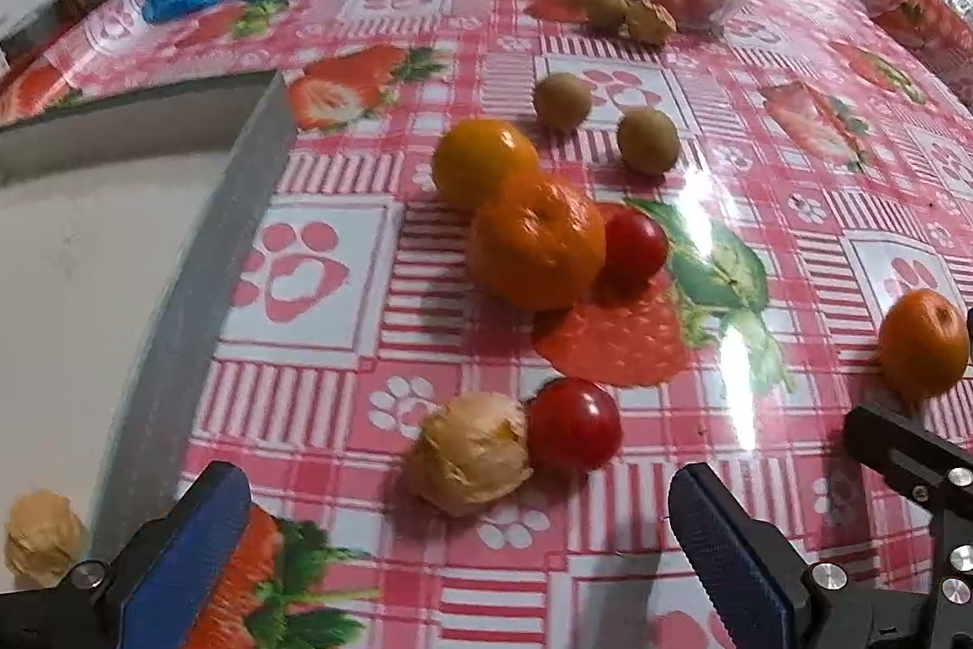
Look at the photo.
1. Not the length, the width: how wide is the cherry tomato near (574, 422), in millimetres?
23 mm
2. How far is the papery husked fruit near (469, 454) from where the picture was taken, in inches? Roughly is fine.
4 in
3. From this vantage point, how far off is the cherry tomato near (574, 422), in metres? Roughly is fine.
0.12 m
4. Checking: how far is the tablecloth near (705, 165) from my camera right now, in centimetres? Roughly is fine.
20 cm
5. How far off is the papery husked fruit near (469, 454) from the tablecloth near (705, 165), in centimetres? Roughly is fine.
16 cm
